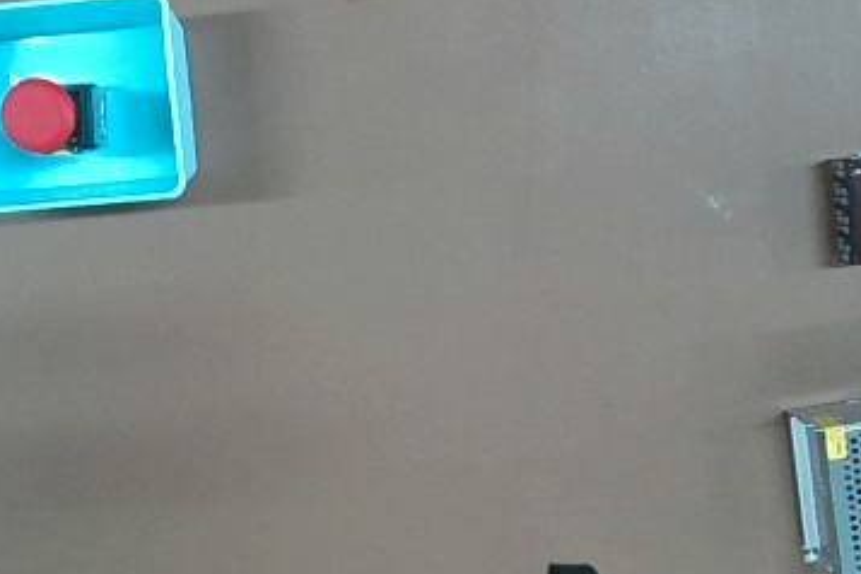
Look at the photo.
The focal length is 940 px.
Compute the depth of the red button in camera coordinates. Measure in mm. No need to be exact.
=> 476
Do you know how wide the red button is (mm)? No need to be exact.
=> 38
